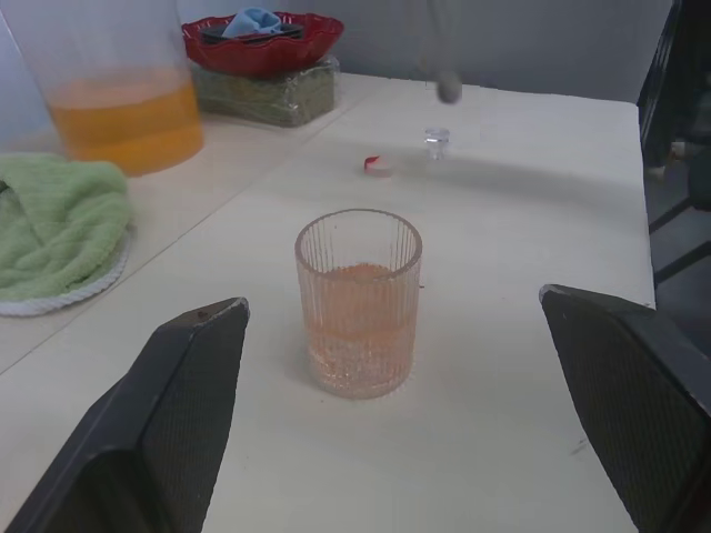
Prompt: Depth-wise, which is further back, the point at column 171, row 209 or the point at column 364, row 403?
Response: The point at column 171, row 209

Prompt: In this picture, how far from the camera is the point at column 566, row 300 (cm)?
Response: About 9.4 cm

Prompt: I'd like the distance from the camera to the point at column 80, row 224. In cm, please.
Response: About 34.9 cm

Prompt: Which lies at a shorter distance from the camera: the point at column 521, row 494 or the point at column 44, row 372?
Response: The point at column 521, row 494

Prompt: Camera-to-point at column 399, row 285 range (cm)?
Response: About 22.1 cm

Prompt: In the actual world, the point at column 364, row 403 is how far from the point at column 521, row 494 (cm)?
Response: About 9.5 cm

